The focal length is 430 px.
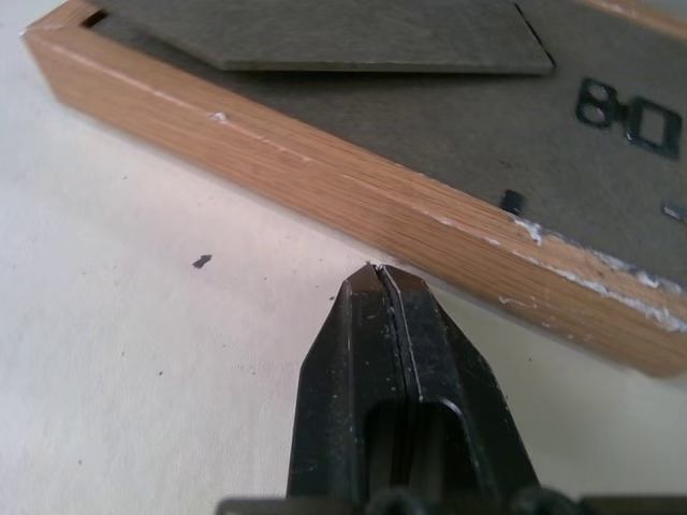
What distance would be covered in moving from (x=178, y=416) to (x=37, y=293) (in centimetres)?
4.6

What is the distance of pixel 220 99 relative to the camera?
3.94 inches

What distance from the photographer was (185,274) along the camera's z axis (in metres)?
0.106

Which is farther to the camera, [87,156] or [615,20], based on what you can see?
[615,20]

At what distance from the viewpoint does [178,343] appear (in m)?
0.099

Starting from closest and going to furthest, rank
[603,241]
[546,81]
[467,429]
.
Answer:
[467,429], [603,241], [546,81]

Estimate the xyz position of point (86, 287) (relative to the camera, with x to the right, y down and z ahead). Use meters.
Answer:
(-0.062, 0.007, 0.102)

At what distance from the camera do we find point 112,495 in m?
0.085

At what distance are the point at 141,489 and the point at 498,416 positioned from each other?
7.3cm

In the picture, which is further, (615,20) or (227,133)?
(615,20)

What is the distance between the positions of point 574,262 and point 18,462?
0.406ft

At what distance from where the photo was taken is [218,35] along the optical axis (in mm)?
102

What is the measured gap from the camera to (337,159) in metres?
0.096

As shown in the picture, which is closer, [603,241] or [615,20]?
[603,241]

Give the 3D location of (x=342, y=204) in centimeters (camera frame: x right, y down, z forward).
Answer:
(0.0, -1.3, 10.2)

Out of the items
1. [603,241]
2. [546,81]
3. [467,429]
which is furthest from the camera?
[546,81]

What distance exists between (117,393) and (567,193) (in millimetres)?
116

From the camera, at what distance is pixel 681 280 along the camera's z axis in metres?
0.094

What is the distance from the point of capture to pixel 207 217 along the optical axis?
11.3 cm

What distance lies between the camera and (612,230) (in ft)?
0.330

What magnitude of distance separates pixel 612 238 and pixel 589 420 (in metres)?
0.045

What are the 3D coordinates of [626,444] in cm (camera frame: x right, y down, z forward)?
(6.9, 4.5, 10.2)

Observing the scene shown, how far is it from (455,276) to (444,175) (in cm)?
2.5
